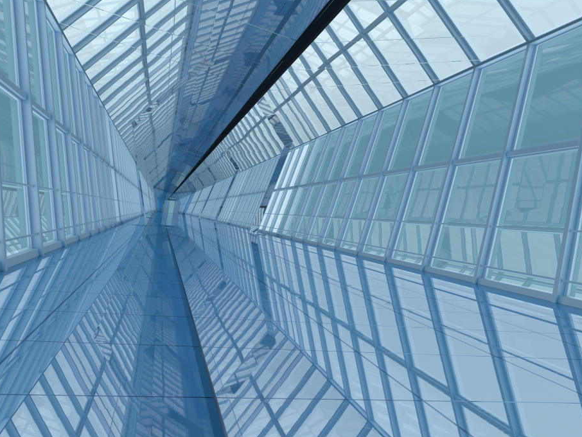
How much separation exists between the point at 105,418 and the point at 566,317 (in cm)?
553

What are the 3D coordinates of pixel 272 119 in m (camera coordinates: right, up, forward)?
(-0.60, 3.07, 17.50)

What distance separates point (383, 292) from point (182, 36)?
589 centimetres

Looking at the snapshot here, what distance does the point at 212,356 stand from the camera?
355cm

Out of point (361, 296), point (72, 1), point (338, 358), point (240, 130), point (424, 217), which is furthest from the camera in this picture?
point (424, 217)

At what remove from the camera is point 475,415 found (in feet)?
9.47

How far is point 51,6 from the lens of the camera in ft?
33.9

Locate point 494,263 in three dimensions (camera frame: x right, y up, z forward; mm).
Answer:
(13462, -2829, 38623)

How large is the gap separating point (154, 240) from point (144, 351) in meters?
11.2

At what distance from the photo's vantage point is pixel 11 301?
4700 mm

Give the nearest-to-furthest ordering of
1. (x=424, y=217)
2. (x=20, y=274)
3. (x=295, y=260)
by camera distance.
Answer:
(x=20, y=274)
(x=295, y=260)
(x=424, y=217)

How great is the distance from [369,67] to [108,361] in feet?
29.4

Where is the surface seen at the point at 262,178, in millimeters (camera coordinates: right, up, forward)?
(-1910, 2559, 37426)

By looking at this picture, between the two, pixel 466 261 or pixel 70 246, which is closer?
pixel 70 246

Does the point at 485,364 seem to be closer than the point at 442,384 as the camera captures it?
No

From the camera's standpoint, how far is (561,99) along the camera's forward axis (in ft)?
144

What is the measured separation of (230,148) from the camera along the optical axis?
87.0ft

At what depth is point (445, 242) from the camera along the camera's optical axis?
35.8 metres

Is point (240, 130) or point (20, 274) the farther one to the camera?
point (240, 130)

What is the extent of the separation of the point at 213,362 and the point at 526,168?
1654 inches

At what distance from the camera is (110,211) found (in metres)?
20.0

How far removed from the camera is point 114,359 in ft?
10.8

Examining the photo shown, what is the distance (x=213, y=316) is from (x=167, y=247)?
7.93 meters
